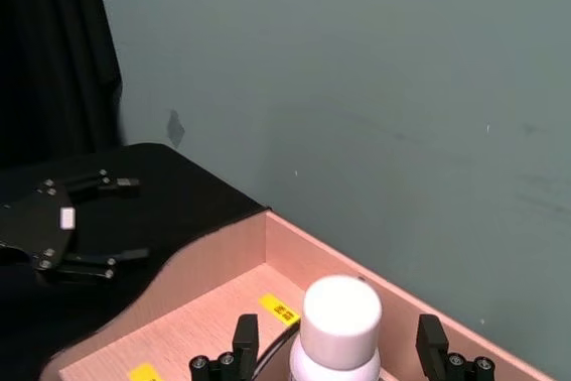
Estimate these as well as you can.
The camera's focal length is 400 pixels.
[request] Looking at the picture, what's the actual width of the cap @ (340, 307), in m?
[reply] Close to 0.03 meters.
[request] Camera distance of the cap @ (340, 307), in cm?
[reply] Around 17 centimeters.
